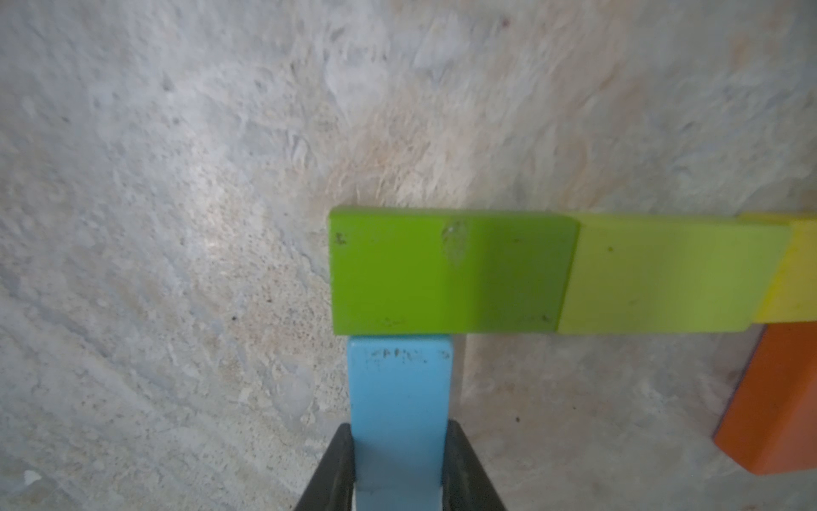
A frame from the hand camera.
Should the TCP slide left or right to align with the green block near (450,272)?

right

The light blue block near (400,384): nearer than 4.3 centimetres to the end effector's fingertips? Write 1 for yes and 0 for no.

1

